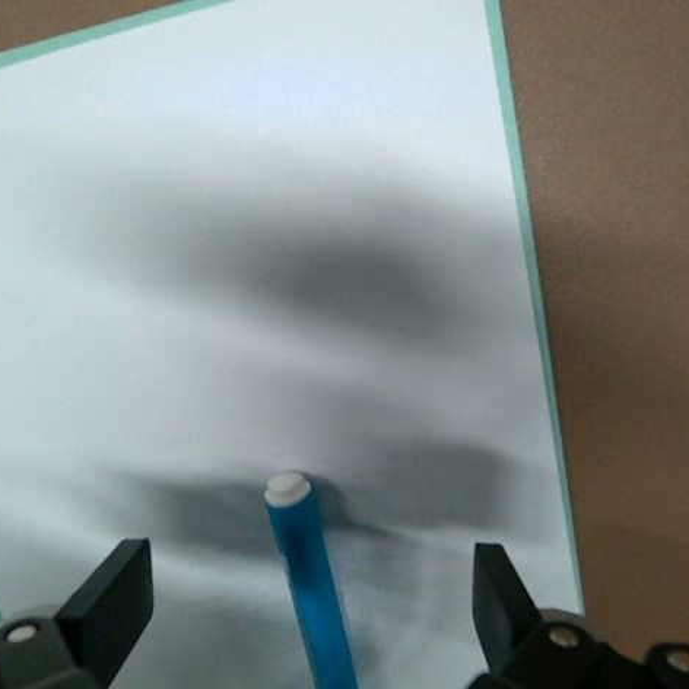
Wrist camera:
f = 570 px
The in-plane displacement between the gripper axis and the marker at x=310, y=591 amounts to 0.00 m to the left and 0.02 m down.
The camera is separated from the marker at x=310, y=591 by 0.19 m.
